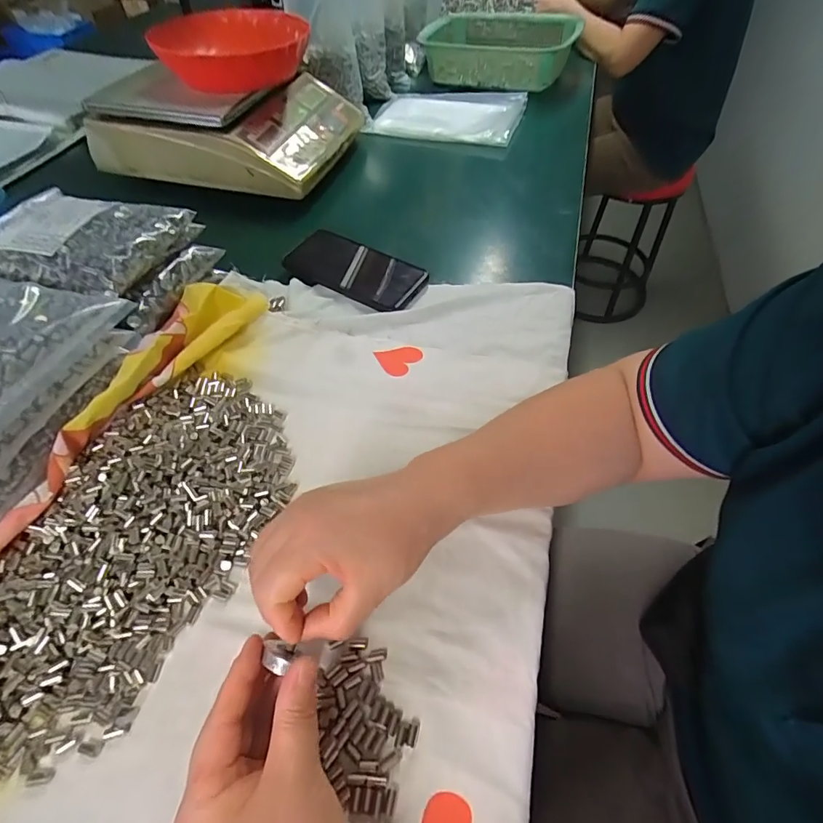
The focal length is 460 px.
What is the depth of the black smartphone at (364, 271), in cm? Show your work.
Edges: (293, 248), (416, 296)
Physical span across the line of sight ≈ 15.2 cm
Span in the image = √((416 − 293)² + (296 − 248)²) = 132 px
Distance from the camera = focal length × physical span ÷ span in the image = 460 × 15.2 ÷ 132 = 53.0 cm
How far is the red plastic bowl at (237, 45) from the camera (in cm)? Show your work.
Edges: (145, 40), (310, 34)
Physical span across the line of sight ≈ 23.3 cm
Span in the image = √((310 − 145)² + (40 − 34)²) = 165 px
Distance from the camera = focal length × physical span ÷ span in the image = 460 × 23.3 ÷ 165 = 65.0 cm
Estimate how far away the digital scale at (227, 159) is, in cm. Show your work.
Edges: (96, 168), (364, 117)
Physical span across the line of sight ≈ 40.5 cm
Span in the image = √((364 − 96)² + (168 − 117)²) = 273 px
Distance from the camera = focal length × physical span ÷ span in the image = 460 × 40.5 ÷ 273 = 68.2 cm
